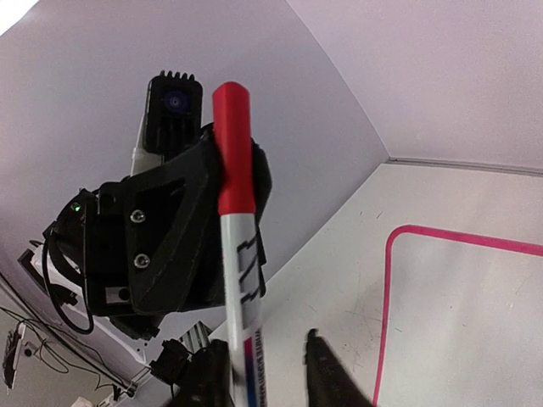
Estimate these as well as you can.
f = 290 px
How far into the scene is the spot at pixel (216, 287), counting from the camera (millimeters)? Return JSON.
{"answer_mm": 121}
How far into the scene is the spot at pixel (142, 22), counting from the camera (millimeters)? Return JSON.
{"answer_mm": 574}
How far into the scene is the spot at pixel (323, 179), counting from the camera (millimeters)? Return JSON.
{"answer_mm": 815}
